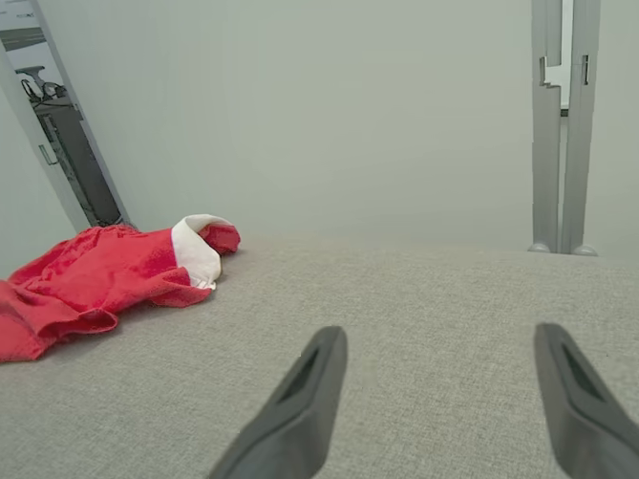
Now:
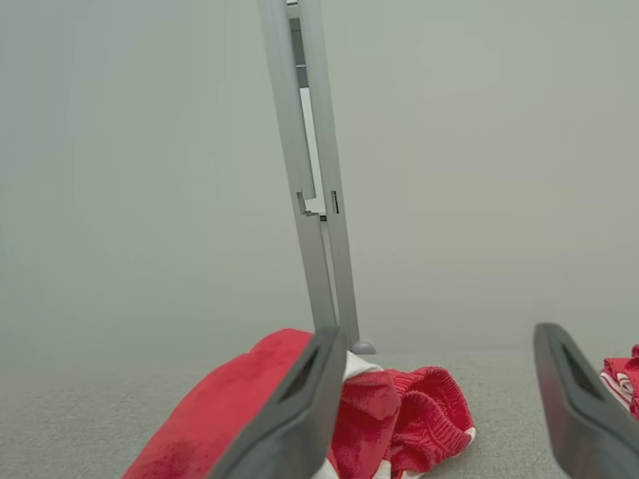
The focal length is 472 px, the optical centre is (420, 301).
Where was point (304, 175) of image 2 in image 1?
[551, 37]
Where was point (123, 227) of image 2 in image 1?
[348, 100]
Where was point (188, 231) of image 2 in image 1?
[411, 107]
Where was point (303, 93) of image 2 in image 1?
out of view
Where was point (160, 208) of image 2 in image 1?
[386, 80]
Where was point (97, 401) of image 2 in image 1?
[336, 273]
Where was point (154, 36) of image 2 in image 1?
out of view
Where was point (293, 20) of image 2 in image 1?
out of view
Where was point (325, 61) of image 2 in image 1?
out of view
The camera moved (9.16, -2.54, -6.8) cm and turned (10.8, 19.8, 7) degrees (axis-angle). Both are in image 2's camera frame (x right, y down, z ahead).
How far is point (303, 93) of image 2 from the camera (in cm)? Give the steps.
Match in image 1: out of view, so can't triangulate
Depth by eye ≈ 68.5 cm
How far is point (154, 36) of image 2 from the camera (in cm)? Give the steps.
Match in image 1: out of view, so can't triangulate
Depth by eye ≈ 65.8 cm
